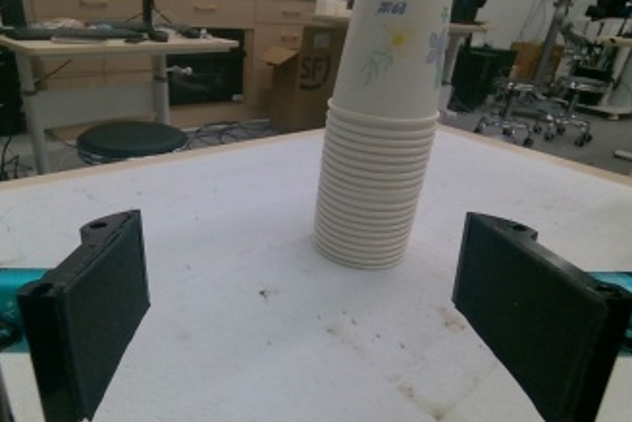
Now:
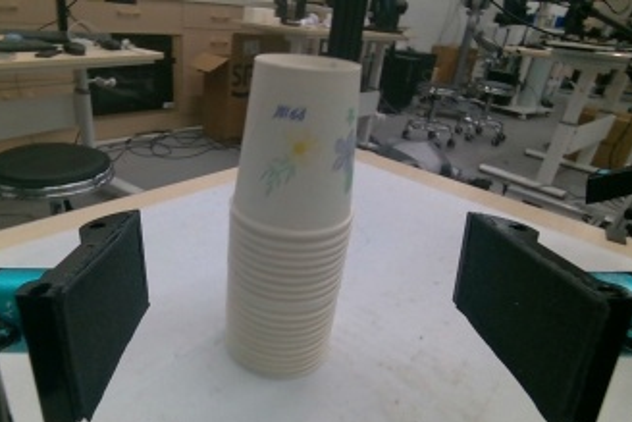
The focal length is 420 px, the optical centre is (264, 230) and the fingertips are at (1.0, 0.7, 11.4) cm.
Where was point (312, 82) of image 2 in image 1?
out of view
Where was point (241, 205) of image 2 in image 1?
[340, 99]
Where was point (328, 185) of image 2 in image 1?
[420, 77]
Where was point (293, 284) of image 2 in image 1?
[383, 172]
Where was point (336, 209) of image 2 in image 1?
[425, 101]
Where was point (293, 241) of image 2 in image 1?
[386, 129]
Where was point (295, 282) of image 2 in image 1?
[384, 170]
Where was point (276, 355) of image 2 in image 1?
[361, 244]
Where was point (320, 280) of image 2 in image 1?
[407, 170]
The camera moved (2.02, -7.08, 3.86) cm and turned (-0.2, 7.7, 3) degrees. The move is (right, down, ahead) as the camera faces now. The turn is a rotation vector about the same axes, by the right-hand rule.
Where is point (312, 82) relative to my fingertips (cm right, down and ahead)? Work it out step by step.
Match in image 1: out of view, so can't triangulate
Depth: about 18.8 cm
Right of the camera = (x - centre x) * depth / focal length = (312 - 264) * 18.8 / 420 = 2.1 cm
Down from the camera = (y - centre y) * depth / focal length = (82 - 230) * 18.8 / 420 = -6.6 cm
From the fingertips = (right, down, depth) - fingertips = (2.1, -6.6, 18.8) - (1.0, 0.7, 11.4) = (1.1, -7.3, 7.4) cm
If I closed now, would that point be between the fingertips? no
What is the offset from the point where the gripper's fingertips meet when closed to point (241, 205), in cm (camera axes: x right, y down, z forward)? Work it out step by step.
Match in image 1: (340, 99)
Lens distortion: small
With the camera's turn undone = (340, 99) rotated by (0.2, -7.7, -3) degrees = (276, 97)
Parallax in y = 97 - 205 = -108 px
Pixels from centre = 97 - 230 = -133 px
Depth = (focal length * move down - pixels from centre * move ahead) / parallax = (420 * (-7.08) - (-133) * 3.86) / (-108) = (-2973.6 - (-513.38)) / (-108) = -2460.22 / (-108) = 22.8 cm
Right of the camera = (x - centre x) * depth / focal length = (241 - 264) * 22.8 / 420 = -1.2 cm
Down from the camera = (y - centre y) * depth / focal length = (205 - 230) * 22.8 / 420 = -1.4 cm
From the fingertips = (right, down, depth) - fingertips = (-1.2, -1.4, 22.8) - (1.0, 0.7, 11.4) = (-2.2, -2.1, 11.4) cm
If I closed now, would that point be between the fingertips? no
